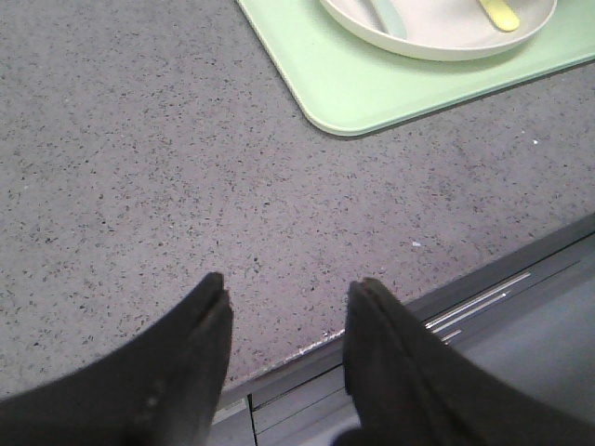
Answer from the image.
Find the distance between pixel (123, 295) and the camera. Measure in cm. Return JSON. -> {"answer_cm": 27}
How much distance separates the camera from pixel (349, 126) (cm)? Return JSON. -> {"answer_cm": 33}
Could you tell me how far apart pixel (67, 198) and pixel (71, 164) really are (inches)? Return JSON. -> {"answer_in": 1}
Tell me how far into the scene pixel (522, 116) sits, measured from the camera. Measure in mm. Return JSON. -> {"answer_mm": 358}
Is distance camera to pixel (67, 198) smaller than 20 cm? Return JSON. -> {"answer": false}
